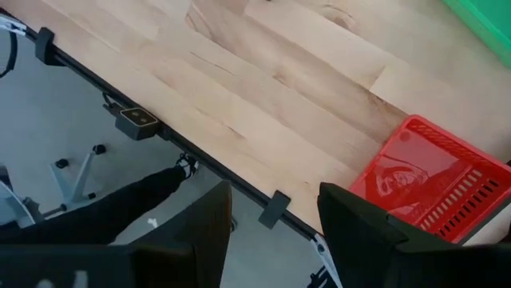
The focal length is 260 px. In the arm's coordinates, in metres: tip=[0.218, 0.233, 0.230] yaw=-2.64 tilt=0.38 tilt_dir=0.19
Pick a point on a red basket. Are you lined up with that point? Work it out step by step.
Red basket: at (432, 179)
Spot straight below the gripper: (329, 116)
Offset right in the image ≈ 0.125 m
Offset up in the image ≈ -0.069 m
Image right, in the arm's axes = (cos(yaw), sin(yaw)) = (cos(-2.64), sin(-2.64)) = (-0.877, -0.481)
Image up, in the arm's axes = (-sin(yaw), cos(yaw)) = (0.481, -0.877)
Move = offset right × image right + offset up × image up = 0.125 × (-0.877, -0.481) + (-0.069) × (0.481, -0.877) = (-0.143, 0.000) m
Goal = tip + move = (0.218, 0.233) + (-0.143, 0.000) = (0.075, 0.233) m
Distance to move = √((-0.143)² + 0.000²) = 0.143 m
Lined up (within 0.02 m)? 0.143 ≥ 0.02, so no
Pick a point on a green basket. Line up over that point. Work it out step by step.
Green basket: at (477, 14)
Spot straight below the gripper: (329, 116)
Offset right in the image ≈ 0.120 m
Offset up in the image ≈ 0.101 m
Image right, in the arm's axes = (cos(yaw), sin(yaw)) = (cos(-2.64), sin(-2.64)) = (-0.877, -0.481)
Image up, in the arm's axes = (-sin(yaw), cos(yaw)) = (0.481, -0.877)
Move = offset right × image right + offset up × image up = 0.120 × (-0.877, -0.481) + 0.101 × (0.481, -0.877) = (-0.057, -0.146) m
Goal = tip + move = (0.218, 0.233) + (-0.057, -0.146) = (0.161, 0.087) m
Distance to move = √((-0.057)² + (-0.146)²) = 0.157 m
Lined up to begin with (within 0.02 m)? 0.157 ≥ 0.02, so no
